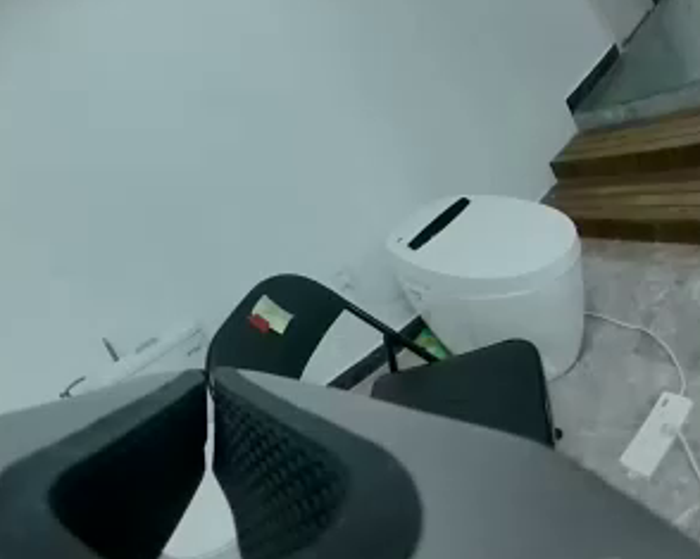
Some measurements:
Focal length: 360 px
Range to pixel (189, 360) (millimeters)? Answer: 1027
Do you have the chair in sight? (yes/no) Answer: Yes
